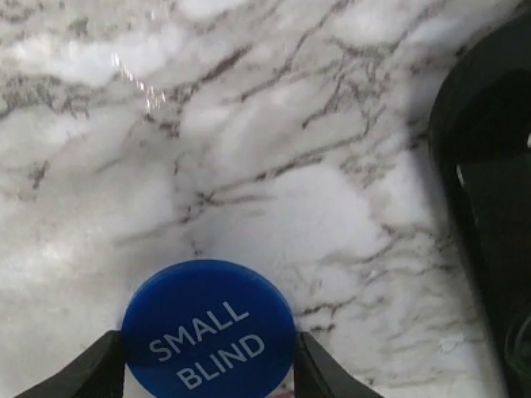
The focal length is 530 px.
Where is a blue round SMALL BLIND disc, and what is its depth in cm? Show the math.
Pixel: (209, 328)
Edges: (122, 336), (294, 336)
Size in the image = 294 - 122 = 172 px
Actual size ~ 4.7 cm
Depth = focal length * actual size / size in the image = 530 * 4.7 / 172 = 14.5 cm
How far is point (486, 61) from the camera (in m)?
0.101
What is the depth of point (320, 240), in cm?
13.8
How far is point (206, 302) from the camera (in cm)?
14.1
